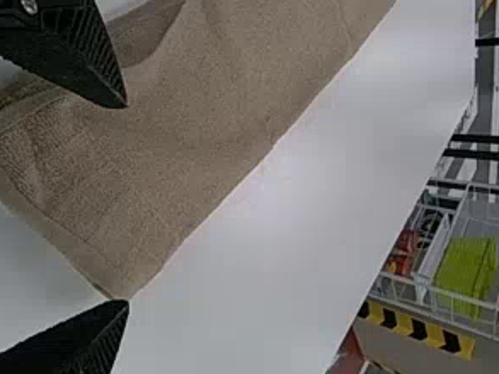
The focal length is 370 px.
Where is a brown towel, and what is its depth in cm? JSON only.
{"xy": [113, 177], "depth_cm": 25.5}
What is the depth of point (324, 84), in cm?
43.5
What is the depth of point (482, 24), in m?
4.234
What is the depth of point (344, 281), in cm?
60.4
